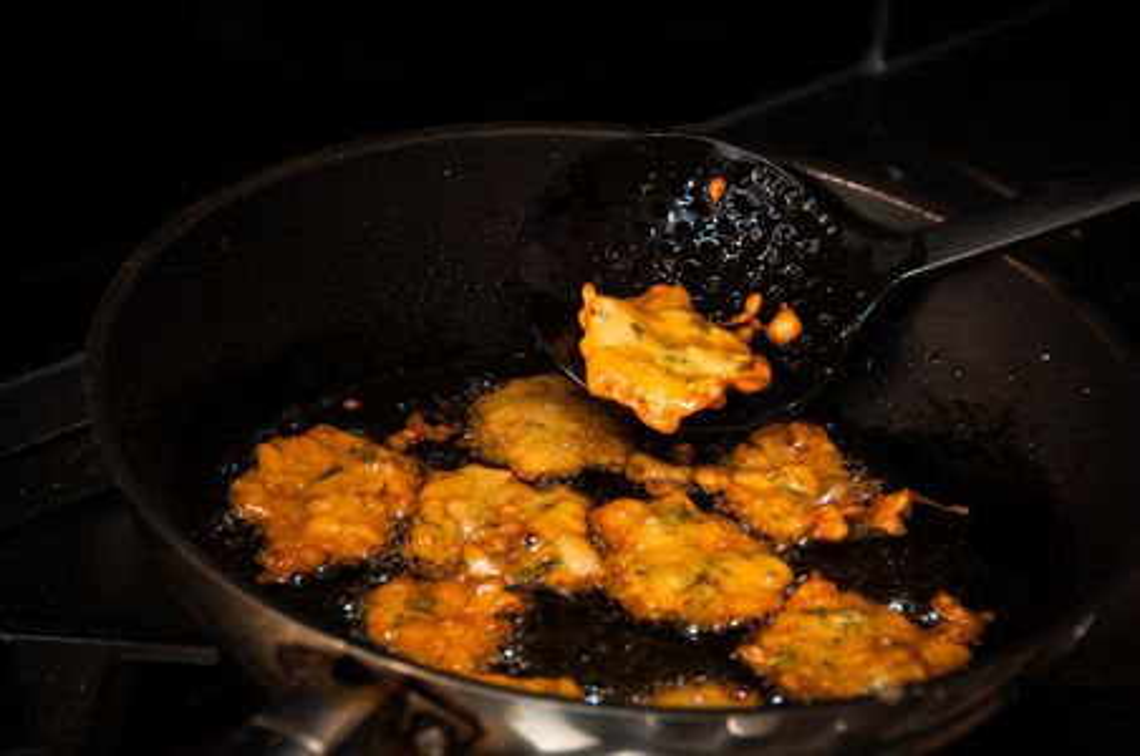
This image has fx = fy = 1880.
### What would a ruler say the golden brown fritter located at (856, 646) is, lengthwise?
a) 0.062 m
b) 0.260 m
c) 0.030 m
d) 0.127 m
a)

